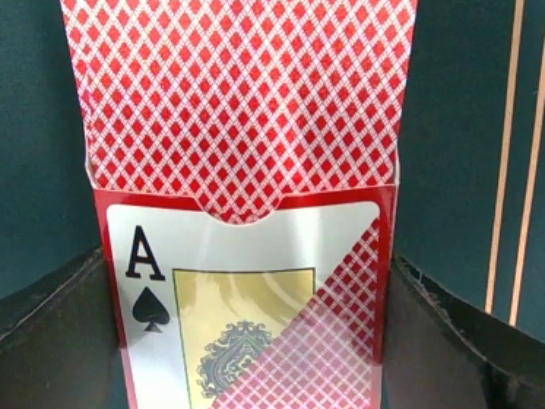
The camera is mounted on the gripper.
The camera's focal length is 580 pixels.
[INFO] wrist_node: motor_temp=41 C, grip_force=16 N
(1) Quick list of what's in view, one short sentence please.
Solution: A red and white playing card box, two dark gripper fingers, and a dark green surface with two tan lines.
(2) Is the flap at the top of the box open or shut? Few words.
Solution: Open, flap up
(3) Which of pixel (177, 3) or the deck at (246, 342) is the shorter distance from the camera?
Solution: pixel (177, 3)
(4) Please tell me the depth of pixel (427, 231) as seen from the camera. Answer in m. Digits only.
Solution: 0.150
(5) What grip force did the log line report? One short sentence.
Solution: The log reported a grip force of 16 N.
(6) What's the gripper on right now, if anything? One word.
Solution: Cards
